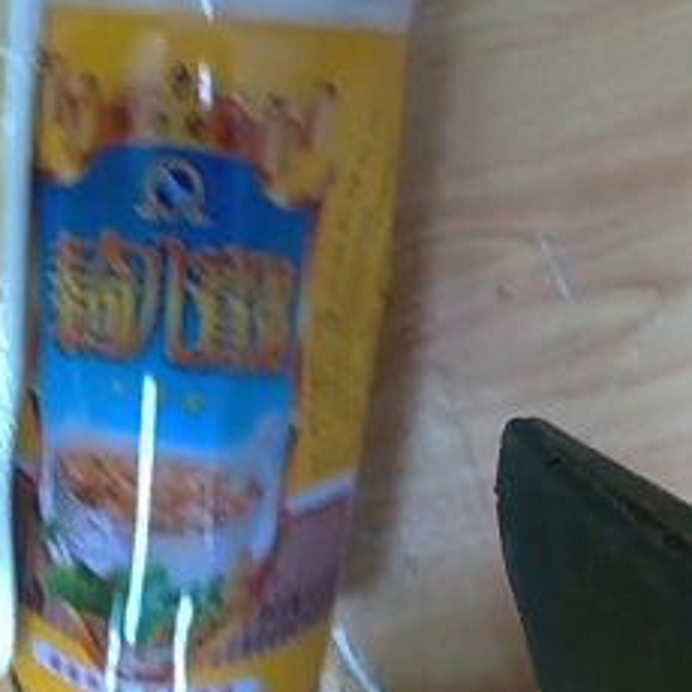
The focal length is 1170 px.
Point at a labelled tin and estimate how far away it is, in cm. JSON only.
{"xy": [221, 85], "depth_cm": 17.7}
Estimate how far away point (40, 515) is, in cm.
21.2
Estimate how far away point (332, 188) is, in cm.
19.5
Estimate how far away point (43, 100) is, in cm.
19.1
